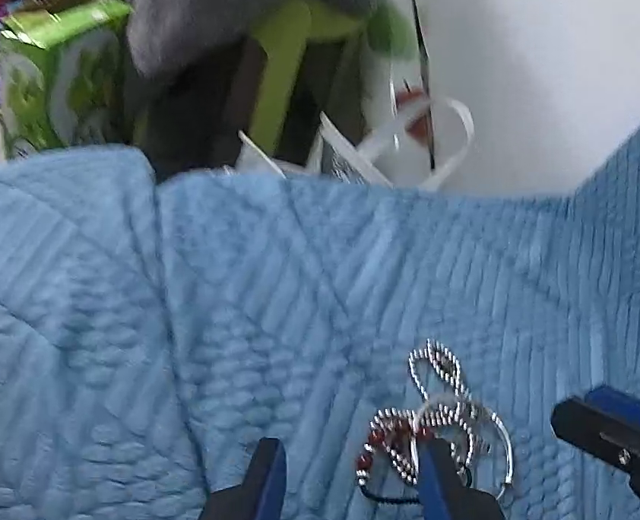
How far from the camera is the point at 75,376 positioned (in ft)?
0.59

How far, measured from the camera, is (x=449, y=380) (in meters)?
0.24

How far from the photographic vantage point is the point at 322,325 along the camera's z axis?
23.6 cm

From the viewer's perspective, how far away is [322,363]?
0.733ft

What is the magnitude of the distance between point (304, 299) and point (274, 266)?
0.082 ft

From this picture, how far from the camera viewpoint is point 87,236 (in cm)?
22.7

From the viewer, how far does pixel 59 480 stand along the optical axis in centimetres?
15.1

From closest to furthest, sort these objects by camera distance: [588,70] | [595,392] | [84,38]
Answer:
[595,392] < [588,70] < [84,38]

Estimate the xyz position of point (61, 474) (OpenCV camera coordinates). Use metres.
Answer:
(-0.106, 0.081, 0.153)

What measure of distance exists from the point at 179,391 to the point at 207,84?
24.46 inches

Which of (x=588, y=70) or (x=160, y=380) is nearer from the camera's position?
(x=160, y=380)

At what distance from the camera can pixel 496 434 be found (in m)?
0.23

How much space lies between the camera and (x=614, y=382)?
293 mm

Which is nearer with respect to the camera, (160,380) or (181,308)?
(160,380)

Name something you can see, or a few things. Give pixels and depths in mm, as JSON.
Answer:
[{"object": "blue quilted cover", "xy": [67, 364], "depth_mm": 183}]

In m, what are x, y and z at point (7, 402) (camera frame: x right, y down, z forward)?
(-0.137, 0.055, 0.163)

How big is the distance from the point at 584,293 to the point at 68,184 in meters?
0.39

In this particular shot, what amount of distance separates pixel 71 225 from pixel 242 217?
9.7cm
